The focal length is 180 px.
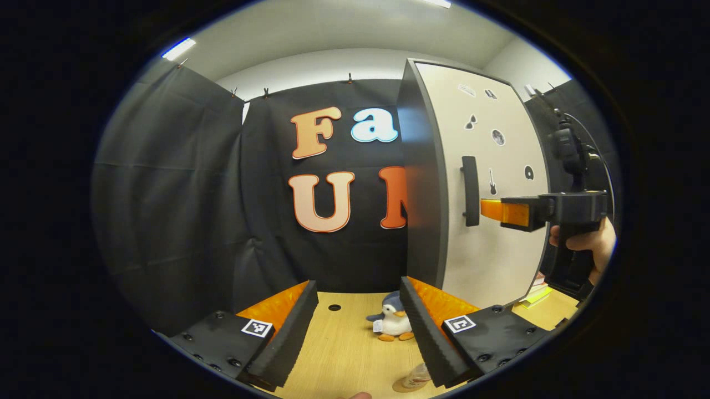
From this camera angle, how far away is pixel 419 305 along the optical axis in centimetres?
9.7

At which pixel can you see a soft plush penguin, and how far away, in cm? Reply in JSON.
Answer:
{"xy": [392, 323], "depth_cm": 44.4}

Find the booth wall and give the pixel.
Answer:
(178,194)

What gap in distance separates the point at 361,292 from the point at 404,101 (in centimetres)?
104.9

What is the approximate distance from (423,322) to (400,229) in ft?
2.587

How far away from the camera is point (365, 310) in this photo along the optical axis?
681 millimetres

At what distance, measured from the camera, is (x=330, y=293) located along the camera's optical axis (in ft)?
2.794

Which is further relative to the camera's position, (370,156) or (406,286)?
(370,156)

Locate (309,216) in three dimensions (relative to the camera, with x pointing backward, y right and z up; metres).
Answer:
(-0.871, -0.245, -0.079)

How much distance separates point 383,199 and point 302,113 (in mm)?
695

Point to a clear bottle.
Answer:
(413, 378)

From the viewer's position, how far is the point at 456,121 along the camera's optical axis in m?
0.324

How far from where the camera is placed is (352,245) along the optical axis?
86.3 centimetres

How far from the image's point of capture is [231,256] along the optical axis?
0.672m

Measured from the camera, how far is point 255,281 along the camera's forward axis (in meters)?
0.760

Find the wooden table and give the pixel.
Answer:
(344, 354)

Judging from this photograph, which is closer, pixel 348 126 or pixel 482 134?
pixel 482 134

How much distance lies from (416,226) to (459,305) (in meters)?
0.491

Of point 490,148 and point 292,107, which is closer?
point 490,148

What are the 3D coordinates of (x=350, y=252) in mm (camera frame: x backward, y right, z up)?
(-865, -41, -283)

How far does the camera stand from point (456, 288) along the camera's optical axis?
1.084 feet
